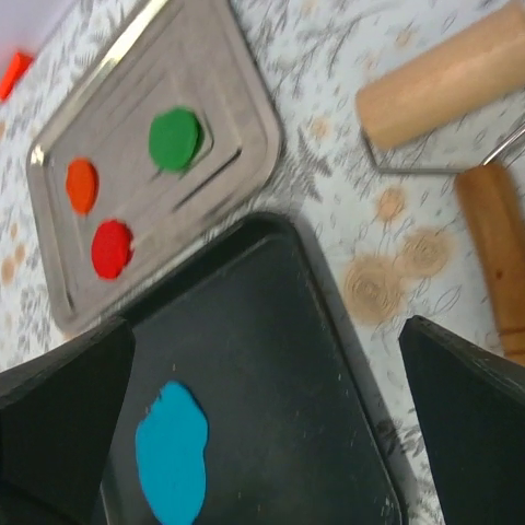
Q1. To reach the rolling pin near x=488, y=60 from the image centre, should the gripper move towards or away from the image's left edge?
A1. away from

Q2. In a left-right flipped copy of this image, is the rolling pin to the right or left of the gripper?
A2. left

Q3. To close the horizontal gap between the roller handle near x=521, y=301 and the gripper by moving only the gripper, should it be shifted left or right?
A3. right

